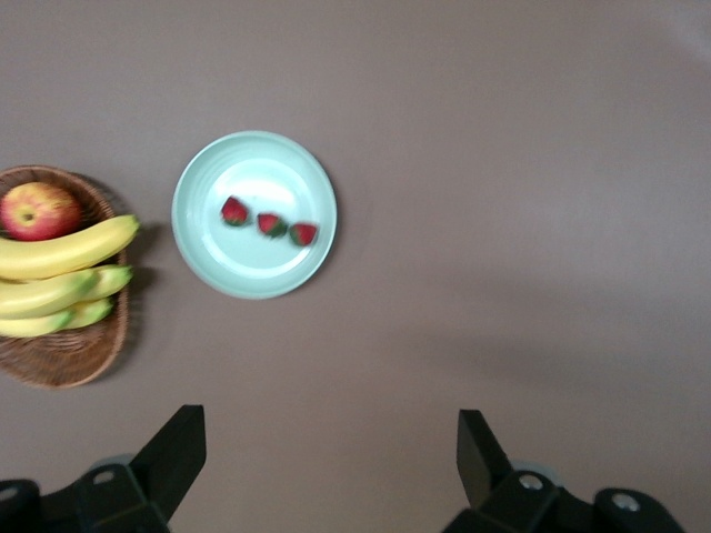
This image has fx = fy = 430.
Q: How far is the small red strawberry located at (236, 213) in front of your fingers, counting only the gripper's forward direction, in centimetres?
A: 35.5
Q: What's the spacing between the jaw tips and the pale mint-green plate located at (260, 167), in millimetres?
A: 425
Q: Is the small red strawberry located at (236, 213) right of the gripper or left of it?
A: left
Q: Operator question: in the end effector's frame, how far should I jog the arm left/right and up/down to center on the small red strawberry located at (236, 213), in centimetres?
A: 13.6 left, 10.0 up
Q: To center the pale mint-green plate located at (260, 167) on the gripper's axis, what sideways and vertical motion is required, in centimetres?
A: 11.1 left, 15.8 up
